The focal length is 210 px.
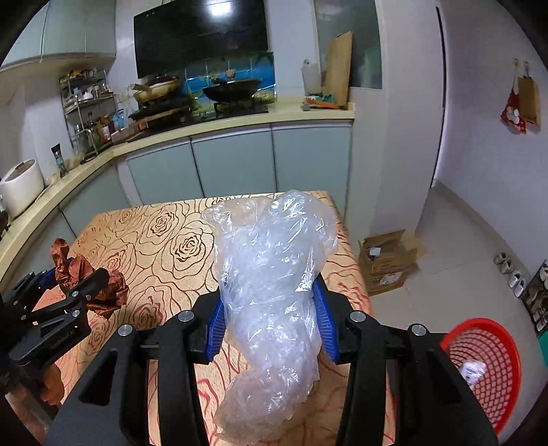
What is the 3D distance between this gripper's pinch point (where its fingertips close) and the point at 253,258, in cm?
3.7

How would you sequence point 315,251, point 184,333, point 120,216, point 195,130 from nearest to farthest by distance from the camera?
1. point 184,333
2. point 315,251
3. point 120,216
4. point 195,130

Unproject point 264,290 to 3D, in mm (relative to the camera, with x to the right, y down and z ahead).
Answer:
(-3, 30, 95)

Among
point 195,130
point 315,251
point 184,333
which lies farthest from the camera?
point 195,130

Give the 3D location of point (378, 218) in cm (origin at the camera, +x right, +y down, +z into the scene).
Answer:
(48.0, -3.0, 86.8)

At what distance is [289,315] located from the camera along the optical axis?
3.53 inches

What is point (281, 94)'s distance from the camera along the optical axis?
3.989 ft

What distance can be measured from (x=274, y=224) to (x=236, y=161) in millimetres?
883

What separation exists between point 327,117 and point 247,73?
2.310 feet

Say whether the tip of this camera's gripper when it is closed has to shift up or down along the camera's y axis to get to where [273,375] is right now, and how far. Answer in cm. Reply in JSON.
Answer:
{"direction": "down", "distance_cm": 2.7}

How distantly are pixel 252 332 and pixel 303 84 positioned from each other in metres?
1.485

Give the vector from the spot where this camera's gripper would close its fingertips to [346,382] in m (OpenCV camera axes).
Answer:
(0.072, 0.117, 0.025)

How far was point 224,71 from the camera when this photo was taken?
1.079 metres

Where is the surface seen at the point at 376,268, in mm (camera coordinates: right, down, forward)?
(453, 186, 825)

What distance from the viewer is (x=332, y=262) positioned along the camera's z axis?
28.4 centimetres

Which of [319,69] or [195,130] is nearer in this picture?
[195,130]

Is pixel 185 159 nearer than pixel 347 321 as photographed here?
No

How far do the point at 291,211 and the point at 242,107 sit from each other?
1132 millimetres

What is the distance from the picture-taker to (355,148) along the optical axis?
894 mm

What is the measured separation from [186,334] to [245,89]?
110.7cm

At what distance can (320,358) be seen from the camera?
7.09 inches

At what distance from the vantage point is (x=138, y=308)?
236 mm

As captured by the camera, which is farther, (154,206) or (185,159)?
(185,159)

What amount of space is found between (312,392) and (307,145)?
929mm

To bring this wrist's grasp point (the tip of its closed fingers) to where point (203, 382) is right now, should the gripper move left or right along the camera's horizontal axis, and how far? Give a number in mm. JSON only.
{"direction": "left", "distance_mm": 72}

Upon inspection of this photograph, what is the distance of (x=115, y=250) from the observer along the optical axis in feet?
1.118

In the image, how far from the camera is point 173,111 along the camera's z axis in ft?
2.717
